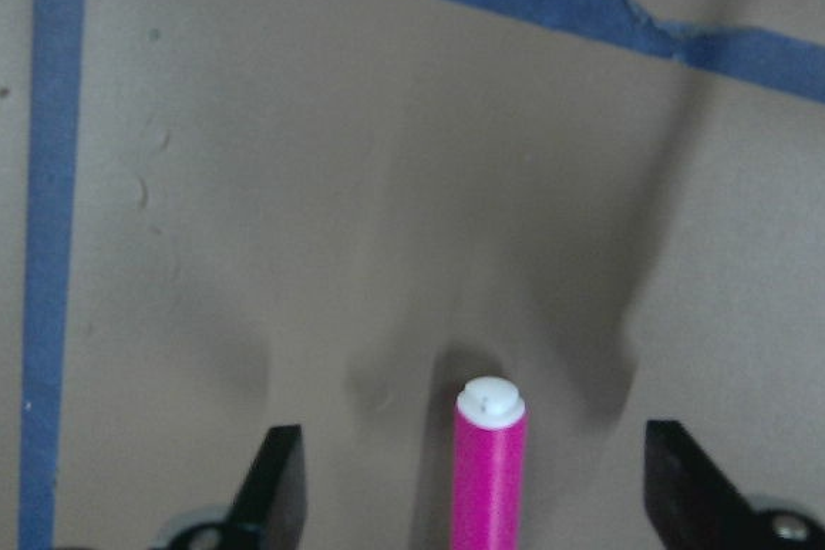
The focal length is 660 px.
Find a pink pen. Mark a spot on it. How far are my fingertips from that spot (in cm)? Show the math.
Where the fingertips would meet: pixel (471, 447), depth ≈ 16.0 cm
Pink pen: pixel (491, 414), depth ≈ 14.5 cm
Forward = object depth − fingertip depth = 14.5 − 16.0 = -1.5 cm
Right of the fingertips ≈ 0.3 cm
Down from the fingertips ≈ -1.3 cm
Total distance = √(forward² + right² + down²) = √((-1.5)² + 0.3² + (-1.3)²) = 2.0 cm
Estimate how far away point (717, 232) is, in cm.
13.7
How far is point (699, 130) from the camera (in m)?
0.130
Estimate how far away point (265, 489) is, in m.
0.121
